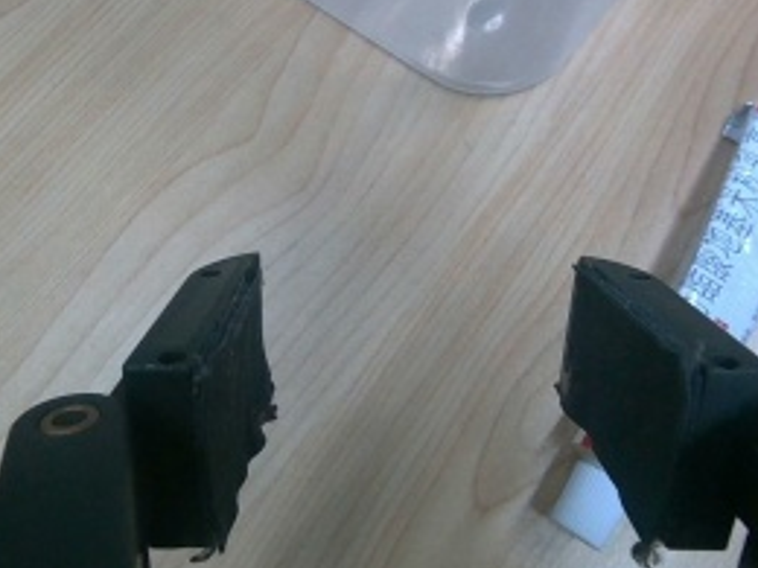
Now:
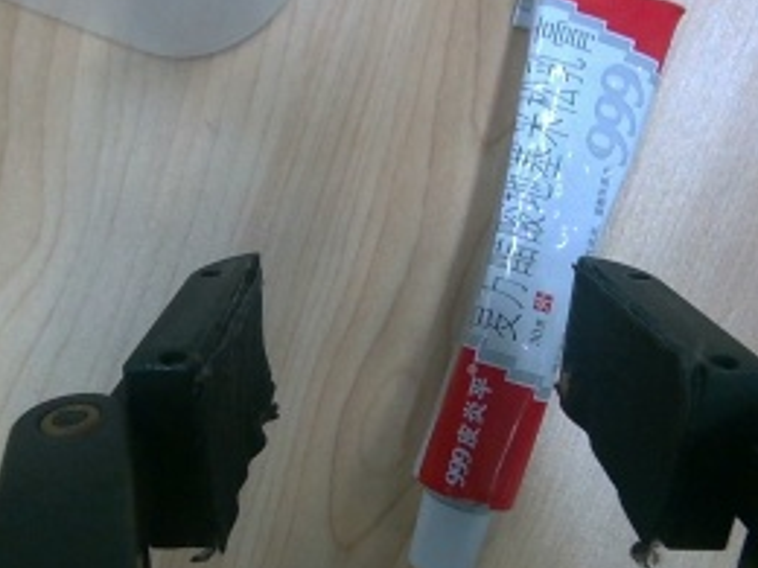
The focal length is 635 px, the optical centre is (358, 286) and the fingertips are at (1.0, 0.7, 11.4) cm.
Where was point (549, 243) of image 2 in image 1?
[733, 283]
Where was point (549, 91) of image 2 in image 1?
[752, 177]
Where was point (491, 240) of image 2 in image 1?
[684, 271]
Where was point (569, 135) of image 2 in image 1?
out of view
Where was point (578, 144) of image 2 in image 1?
out of view
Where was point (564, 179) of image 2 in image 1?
[752, 242]
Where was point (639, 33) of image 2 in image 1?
out of view
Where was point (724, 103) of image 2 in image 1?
out of view
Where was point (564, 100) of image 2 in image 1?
out of view
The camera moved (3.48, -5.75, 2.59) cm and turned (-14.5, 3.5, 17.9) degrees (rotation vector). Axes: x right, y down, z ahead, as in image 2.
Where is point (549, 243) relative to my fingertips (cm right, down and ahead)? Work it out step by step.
Same point in image 1: (733, 283)
Lens distortion: small
With the camera's turn undone = (733, 283) rotated by (14.5, -3.5, -17.9) degrees = (658, 10)
Parallax in y = 10 - 243 = -233 px
Pixels from centre = 10 - 286 = -276 px
Depth = (focal length * move down - pixels from centre * move ahead) / parallax = (635 * (-5.75) - (-276) * 2.59) / (-233) = (-3651.25 - (-714.84)) / (-233) = -2936.41 / (-233) = 12.6 cm
Right of the camera = (x - centre x) * depth / focal length = (549 - 358) * 12.6 / 635 = 3.8 cm
Down from the camera = (y - centre y) * depth / focal length = (243 - 286) * 12.6 / 635 = -0.9 cm
From the fingertips = (right, down, depth) - fingertips = (3.8, -0.9, 12.6) - (1.0, 0.7, 11.4) = (2.8, -1.6, 1.2) cm
Is that point where the fingertips would close? no
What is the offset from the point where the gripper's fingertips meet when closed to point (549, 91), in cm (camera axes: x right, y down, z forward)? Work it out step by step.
Same point in image 1: (752, 177)
Lens distortion: small
With the camera's turn undone = (752, 177) rotated by (14.5, -3.5, -17.9) degrees = (657, -113)
Parallax in y = -113 - 91 = -204 px
Pixels from centre = -113 - 286 = -399 px
Depth = (focal length * move down - pixels from centre * move ahead) / parallax = (635 * (-5.75) - (-399) * 2.59) / (-204) = (-3651.25 - (-1033.41)) / (-204) = -2617.84 / (-204) = 12.8 cm
Right of the camera = (x - centre x) * depth / focal length = (549 - 358) * 12.8 / 635 = 3.9 cm
Down from the camera = (y - centre y) * depth / focal length = (91 - 286) * 12.8 / 635 = -3.9 cm
From the fingertips = (right, down, depth) - fingertips = (3.9, -3.9, 12.8) - (1.0, 0.7, 11.4) = (2.9, -4.6, 1.4) cm
Is that point where the fingertips would close? no
